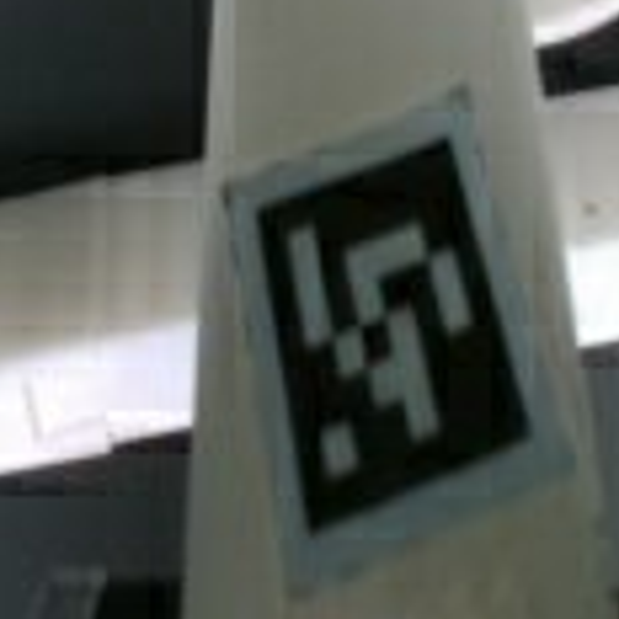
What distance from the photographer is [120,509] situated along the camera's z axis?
25.8 centimetres

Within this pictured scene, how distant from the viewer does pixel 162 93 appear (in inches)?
7.70

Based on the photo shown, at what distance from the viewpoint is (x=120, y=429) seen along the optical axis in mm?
196

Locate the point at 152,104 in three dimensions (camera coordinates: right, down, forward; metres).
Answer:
(-0.037, -0.027, 0.197)

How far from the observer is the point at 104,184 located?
0.666 ft

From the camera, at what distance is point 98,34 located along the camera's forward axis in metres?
0.187

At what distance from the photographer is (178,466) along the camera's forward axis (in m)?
0.253

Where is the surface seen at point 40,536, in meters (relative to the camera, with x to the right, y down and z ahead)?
(-0.080, 0.038, 0.258)

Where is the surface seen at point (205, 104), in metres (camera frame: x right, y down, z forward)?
(-0.025, -0.027, 0.199)

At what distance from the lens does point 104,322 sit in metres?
0.187

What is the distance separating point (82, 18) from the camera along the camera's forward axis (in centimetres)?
18.5

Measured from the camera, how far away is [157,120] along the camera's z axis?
0.652 ft

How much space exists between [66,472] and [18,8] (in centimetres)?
9.1
